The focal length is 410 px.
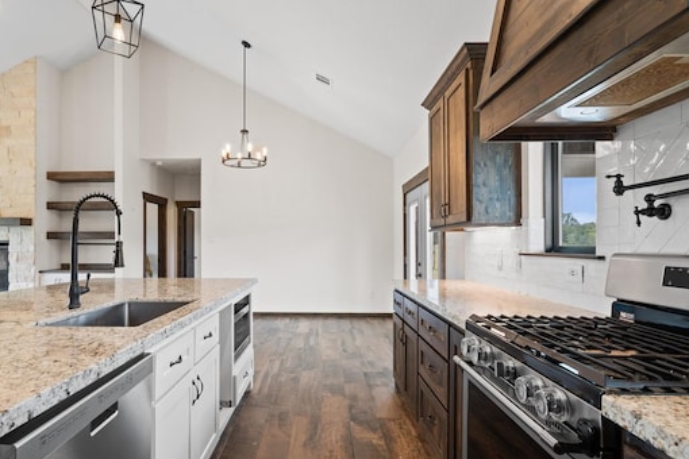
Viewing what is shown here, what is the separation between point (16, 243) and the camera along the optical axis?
533cm

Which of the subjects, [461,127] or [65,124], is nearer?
[461,127]

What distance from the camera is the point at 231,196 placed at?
6785 millimetres

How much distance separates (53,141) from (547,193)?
21.9ft

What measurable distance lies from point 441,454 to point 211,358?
1295mm

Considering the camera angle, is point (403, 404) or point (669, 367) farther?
point (403, 404)

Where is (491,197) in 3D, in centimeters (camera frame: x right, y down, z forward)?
(87, -19, 255)

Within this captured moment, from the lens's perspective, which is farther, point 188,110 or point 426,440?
point 188,110

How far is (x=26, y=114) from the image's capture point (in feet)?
18.1

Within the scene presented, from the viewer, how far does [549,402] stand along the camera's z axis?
0.96m

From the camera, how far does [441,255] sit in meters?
4.08

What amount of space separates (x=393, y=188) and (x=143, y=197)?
414 centimetres

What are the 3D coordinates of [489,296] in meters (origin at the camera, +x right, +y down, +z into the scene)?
(0.85, 0.40, 2.50)

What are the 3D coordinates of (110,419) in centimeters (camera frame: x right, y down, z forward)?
(-62, 51, 103)

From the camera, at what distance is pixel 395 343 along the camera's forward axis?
3.41 metres

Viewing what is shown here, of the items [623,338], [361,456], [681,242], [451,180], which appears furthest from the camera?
[451,180]

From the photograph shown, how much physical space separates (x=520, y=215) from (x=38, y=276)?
19.9 feet

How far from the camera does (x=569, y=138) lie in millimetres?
1852

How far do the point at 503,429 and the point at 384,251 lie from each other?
5703 mm

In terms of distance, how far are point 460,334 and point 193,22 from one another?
5110 mm

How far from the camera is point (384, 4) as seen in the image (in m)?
2.86

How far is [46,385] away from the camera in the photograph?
2.62ft

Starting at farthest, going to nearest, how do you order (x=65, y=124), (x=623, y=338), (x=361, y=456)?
1. (x=65, y=124)
2. (x=361, y=456)
3. (x=623, y=338)
